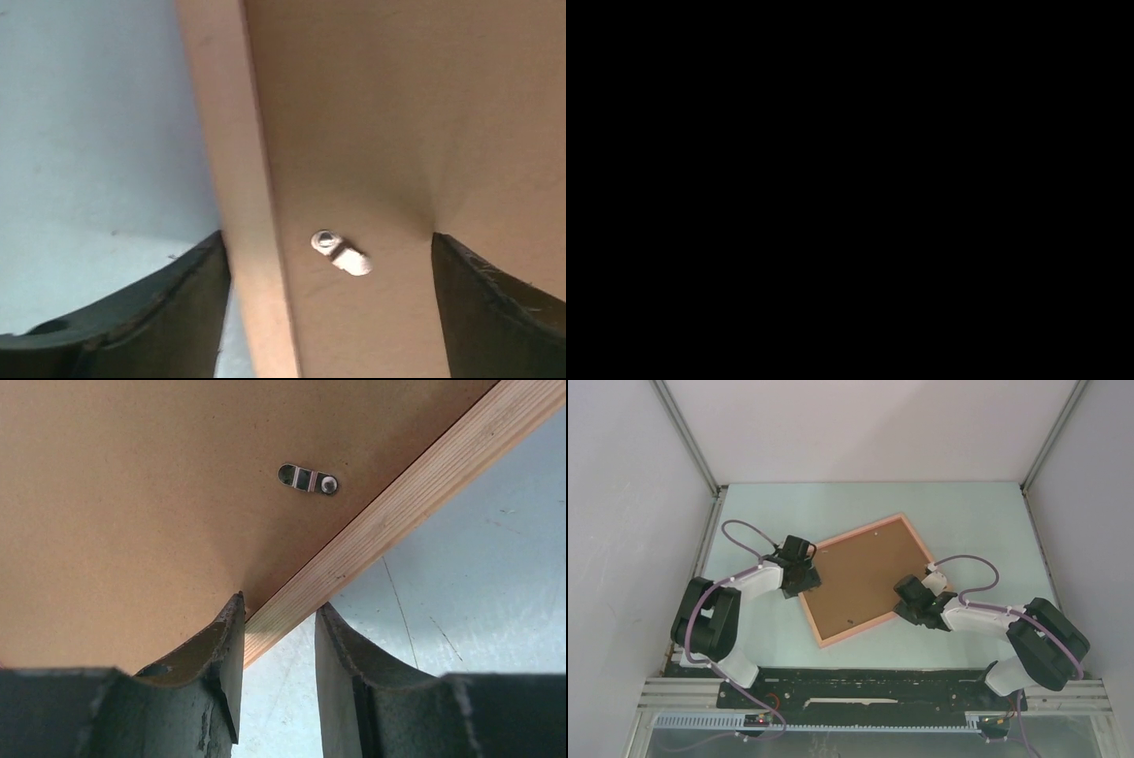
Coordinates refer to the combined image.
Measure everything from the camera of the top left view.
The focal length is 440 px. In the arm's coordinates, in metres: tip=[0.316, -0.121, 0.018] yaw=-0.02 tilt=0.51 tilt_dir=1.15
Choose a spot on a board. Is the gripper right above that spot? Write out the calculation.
Board: pixel (523, 97)
Spot straight below the gripper: (337, 242)
Error right in the image ≈ 0.060 m
Error up in the image ≈ 0.047 m
Image right, in the arm's axes = (cos(yaw), sin(yaw)) = (cos(-0.02), sin(-0.02)) = (1.000, -0.020)
Image up, in the arm's axes = (-sin(yaw), cos(yaw)) = (0.020, 1.000)
Move = error right × image right + error up × image up = 0.060 × (1.000, -0.020) + 0.047 × (0.020, 1.000) = (0.061, 0.046) m
Target = tip + move = (0.316, -0.121) + (0.061, 0.046) = (0.377, -0.075) m
Distance to move = √(0.061² + 0.046²) = 0.076 m
Lined up (within 0.02 m)? 0.076 ≥ 0.02, so no
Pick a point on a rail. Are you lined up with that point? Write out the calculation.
Rail: pixel (224, 128)
Spot straight below the gripper: (337, 242)
Error right in the image ≈ -0.033 m
Error up in the image ≈ 0.040 m
Image right, in the arm's axes = (cos(yaw), sin(yaw)) = (cos(-0.02), sin(-0.02)) = (1.000, -0.020)
Image up, in the arm's axes = (-sin(yaw), cos(yaw)) = (0.020, 1.000)
Move = error right × image right + error up × image up = -0.033 × (1.000, -0.020) + 0.040 × (0.020, 1.000) = (-0.032, 0.041) m
Target = tip + move = (0.316, -0.121) + (-0.032, 0.041) = (0.284, -0.080) m
Distance to move = √((-0.032)² + 0.041²) = 0.052 m
Lined up (within 0.02 m)? 0.052 ≥ 0.02, so no
